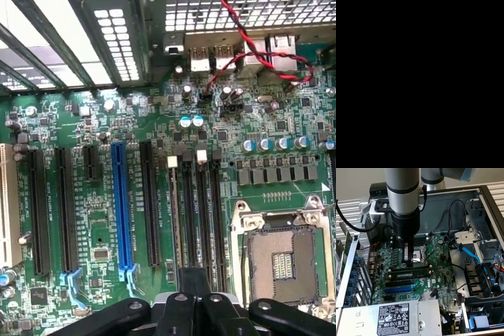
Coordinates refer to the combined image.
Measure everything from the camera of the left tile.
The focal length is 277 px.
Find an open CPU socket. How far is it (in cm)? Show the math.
Location: (280, 259)
Opposite edges: (231, 263), (332, 256)
Apparent size = √((332 − 231)² + (263 − 256)²) = 101 px
Actual size ≈ 7.8 cm
Depth = focal length × actual size ÷ apparent size = 277 × 7.8 ÷ 101 = 21.4 cm
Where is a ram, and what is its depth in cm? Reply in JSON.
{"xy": [176, 210], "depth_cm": 20.4}
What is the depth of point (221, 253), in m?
0.202
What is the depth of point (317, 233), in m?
0.208
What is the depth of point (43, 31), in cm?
12.7
